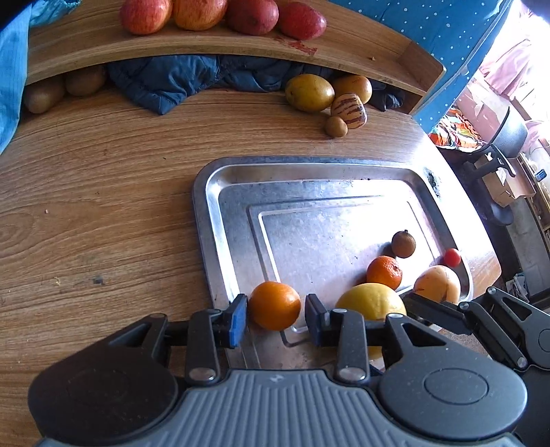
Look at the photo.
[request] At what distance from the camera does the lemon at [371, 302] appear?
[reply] ~14.3 cm.
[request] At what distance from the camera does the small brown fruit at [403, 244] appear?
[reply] ~22.8 cm.
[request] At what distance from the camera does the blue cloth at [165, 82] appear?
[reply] ~21.9 cm.
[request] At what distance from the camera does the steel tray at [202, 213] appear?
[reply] ~18.2 cm.
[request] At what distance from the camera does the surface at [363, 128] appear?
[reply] ~33.6 cm.
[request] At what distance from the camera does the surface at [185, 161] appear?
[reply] ~21.5 cm.
